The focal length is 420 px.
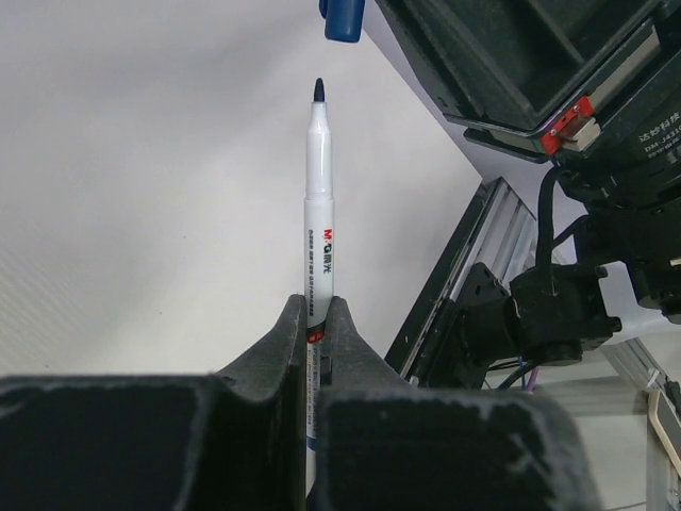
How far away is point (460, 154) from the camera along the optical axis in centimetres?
60.8

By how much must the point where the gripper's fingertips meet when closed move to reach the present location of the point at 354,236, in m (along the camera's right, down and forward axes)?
(0.015, -0.041, 0.280)

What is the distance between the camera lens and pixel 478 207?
589mm

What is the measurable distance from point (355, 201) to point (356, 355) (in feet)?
1.194

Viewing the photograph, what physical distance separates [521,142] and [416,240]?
343mm

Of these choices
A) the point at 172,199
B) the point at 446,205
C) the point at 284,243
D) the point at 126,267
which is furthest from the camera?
the point at 446,205

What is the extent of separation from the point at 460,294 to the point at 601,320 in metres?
0.166

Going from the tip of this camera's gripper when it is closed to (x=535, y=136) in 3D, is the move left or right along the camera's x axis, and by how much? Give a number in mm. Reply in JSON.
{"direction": "right", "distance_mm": 61}

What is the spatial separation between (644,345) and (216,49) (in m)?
0.799

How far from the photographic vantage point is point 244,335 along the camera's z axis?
12.77 inches

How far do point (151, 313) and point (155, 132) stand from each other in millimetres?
150

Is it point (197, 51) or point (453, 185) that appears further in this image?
point (453, 185)

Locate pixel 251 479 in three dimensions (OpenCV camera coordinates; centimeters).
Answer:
(-1.2, 3.0, 5.6)

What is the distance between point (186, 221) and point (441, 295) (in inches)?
11.35

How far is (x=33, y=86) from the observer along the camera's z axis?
11.57 inches

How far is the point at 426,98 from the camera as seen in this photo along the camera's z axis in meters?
0.607

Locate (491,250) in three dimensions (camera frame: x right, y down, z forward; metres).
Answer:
(0.205, -0.010, 0.563)

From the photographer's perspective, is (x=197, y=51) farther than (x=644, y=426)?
No

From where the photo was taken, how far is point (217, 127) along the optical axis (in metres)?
0.374

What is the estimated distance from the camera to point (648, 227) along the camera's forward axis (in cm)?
18.7

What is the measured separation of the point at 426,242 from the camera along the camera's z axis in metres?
0.495

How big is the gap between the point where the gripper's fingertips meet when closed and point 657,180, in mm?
139

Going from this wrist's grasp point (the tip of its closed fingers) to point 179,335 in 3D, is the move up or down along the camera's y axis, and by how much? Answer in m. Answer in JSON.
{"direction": "down", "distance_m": 0.036}

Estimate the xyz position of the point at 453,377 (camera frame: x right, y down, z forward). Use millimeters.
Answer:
(118, 123, 429)

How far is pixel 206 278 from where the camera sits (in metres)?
0.322

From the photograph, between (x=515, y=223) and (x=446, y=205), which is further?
(x=515, y=223)

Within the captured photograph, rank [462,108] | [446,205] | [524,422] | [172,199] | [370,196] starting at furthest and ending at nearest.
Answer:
[446,205]
[370,196]
[172,199]
[462,108]
[524,422]
